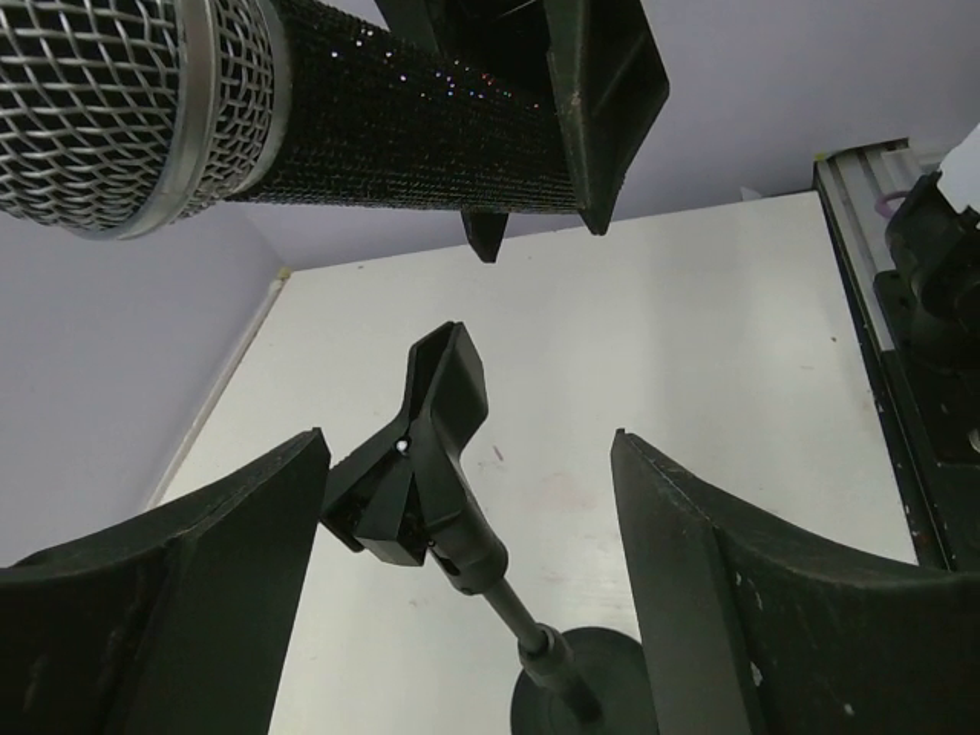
Based on this wrist cam shot, is the black mic at pixel (150, 111) left of where the TCP is now?
yep
Horizontally speaking, is the stand at pixel (400, 501) right of the tool tip?
nope
